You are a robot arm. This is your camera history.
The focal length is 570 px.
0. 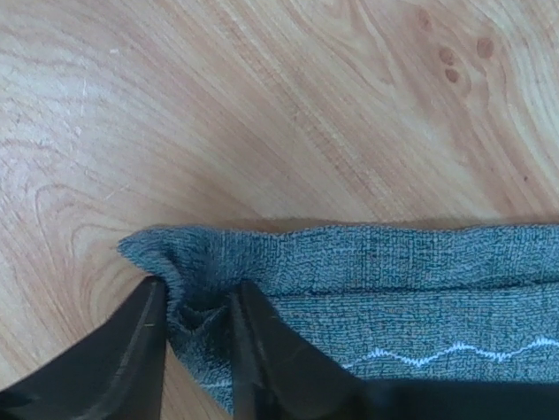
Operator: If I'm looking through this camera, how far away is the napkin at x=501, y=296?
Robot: 165 mm
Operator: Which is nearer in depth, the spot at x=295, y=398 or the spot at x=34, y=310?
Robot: The spot at x=295, y=398
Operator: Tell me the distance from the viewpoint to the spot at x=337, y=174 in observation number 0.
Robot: 156 mm
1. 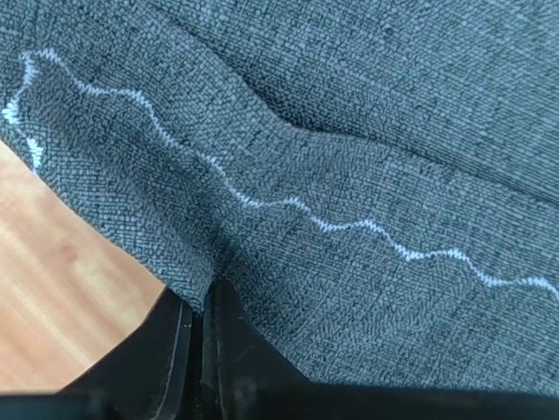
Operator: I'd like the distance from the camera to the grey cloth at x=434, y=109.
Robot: 145 mm
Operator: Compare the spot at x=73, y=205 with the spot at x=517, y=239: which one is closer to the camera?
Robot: The spot at x=73, y=205
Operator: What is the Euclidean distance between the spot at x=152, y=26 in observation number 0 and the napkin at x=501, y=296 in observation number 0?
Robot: 118 mm
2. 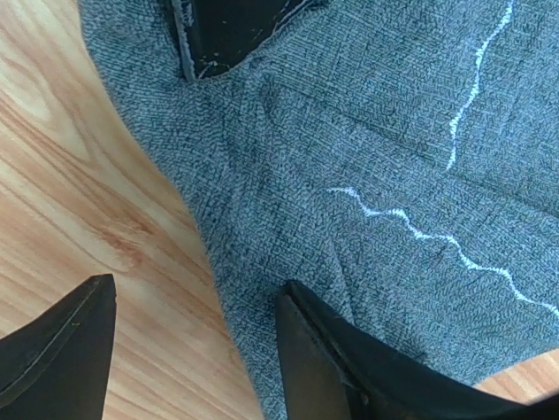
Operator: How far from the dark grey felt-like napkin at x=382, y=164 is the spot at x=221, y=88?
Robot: 58 mm
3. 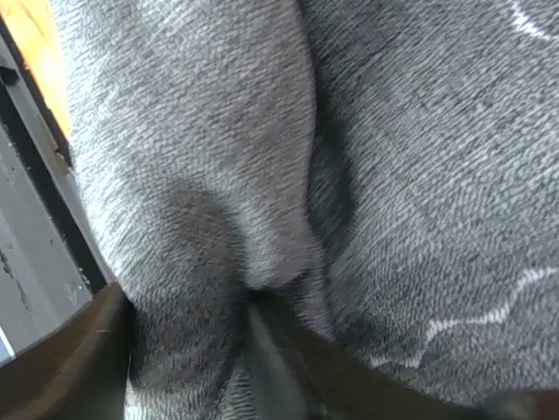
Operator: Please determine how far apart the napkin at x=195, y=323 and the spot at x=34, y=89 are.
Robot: 154 mm
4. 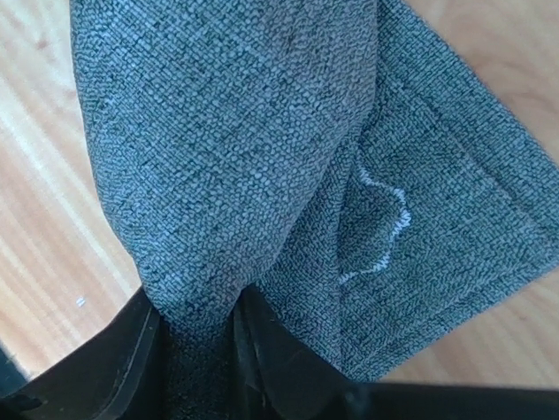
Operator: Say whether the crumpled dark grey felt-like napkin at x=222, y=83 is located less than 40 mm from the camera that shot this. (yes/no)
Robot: No
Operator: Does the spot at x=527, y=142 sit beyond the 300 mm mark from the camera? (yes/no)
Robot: No
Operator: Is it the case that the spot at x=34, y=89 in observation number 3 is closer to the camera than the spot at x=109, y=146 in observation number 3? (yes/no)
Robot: No
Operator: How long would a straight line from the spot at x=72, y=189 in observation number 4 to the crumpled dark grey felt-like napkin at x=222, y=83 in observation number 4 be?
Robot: 82 mm
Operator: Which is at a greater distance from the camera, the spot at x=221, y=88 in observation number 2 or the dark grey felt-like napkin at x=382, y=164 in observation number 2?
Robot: The dark grey felt-like napkin at x=382, y=164 in observation number 2
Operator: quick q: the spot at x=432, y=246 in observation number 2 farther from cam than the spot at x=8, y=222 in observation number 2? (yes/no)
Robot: Yes
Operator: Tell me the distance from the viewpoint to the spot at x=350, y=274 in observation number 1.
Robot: 146 mm
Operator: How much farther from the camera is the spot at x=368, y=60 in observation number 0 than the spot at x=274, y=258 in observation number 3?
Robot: 34 mm
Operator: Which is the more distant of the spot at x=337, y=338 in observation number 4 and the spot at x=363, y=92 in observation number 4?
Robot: The spot at x=337, y=338 in observation number 4
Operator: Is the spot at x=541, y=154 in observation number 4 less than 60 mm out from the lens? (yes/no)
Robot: No
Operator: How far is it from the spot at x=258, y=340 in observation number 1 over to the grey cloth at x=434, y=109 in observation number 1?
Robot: 76 mm
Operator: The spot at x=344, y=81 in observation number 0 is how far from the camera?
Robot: 154 mm
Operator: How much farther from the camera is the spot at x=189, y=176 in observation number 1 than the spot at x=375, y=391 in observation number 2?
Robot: 56 mm
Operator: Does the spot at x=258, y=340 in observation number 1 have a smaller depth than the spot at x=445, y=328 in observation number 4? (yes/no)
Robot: Yes
